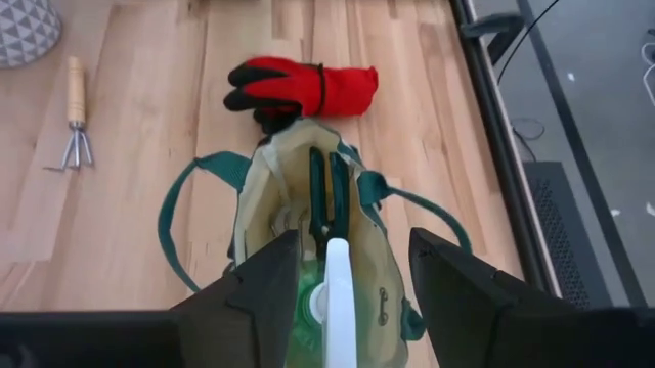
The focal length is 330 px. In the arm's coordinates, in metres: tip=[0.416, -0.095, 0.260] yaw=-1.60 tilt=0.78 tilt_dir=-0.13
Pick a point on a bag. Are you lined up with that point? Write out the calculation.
Bag: at (387, 326)
Spot straight below the gripper: (330, 279)
Offset right in the picture: about 0.046 m
Offset up in the picture: about -0.025 m
Picture right, in the arm's axes = (cos(yaw), sin(yaw)) = (cos(-1.60), sin(-1.60)) = (-0.029, -1.000)
Picture up, in the arm's axes = (-sin(yaw), cos(yaw)) = (1.000, -0.029)
Move = offset right * picture right + offset up * picture up = 0.046 * (-0.029, -1.000) + (-0.025) * (1.000, -0.029) = (-0.026, -0.045) m
Target = tip + move = (0.416, -0.095) + (-0.026, -0.045) = (0.390, -0.140) m
Distance to move = sqrt((-0.026)^2 + (-0.045)^2) = 0.052 m
Lined up (within 0.02 m)? 0.052 >= 0.02, so no
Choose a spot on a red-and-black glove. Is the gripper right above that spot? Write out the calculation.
Red-and-black glove: at (290, 90)
Spot straight below the gripper: (330, 279)
Offset right in the picture: about -0.033 m
Offset up in the picture: about 0.227 m
Picture right, in the arm's axes = (cos(yaw), sin(yaw)) = (cos(-1.60), sin(-1.60)) = (-0.029, -1.000)
Picture up, in the arm's axes = (-sin(yaw), cos(yaw)) = (1.000, -0.029)
Move = offset right * picture right + offset up * picture up = -0.033 * (-0.029, -1.000) + 0.227 * (1.000, -0.029) = (0.228, 0.026) m
Target = tip + move = (0.416, -0.095) + (0.228, 0.026) = (0.644, -0.069) m
Distance to move = sqrt(0.228^2 + 0.026^2) = 0.229 m
Lined up (within 0.02 m)? 0.229 >= 0.02, so no
